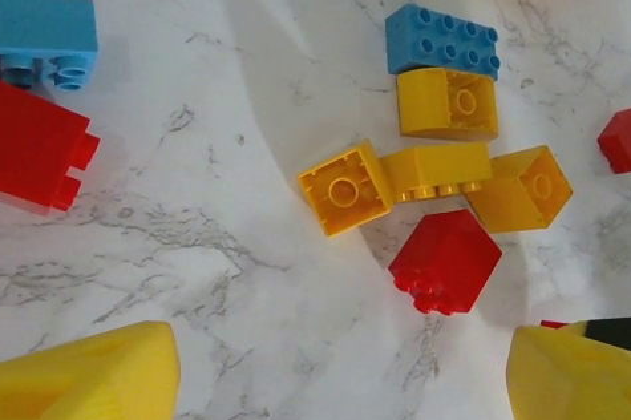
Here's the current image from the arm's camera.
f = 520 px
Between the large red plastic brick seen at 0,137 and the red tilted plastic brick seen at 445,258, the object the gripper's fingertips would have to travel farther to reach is the red tilted plastic brick.
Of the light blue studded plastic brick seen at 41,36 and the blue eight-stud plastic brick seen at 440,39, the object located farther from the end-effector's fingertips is the blue eight-stud plastic brick.
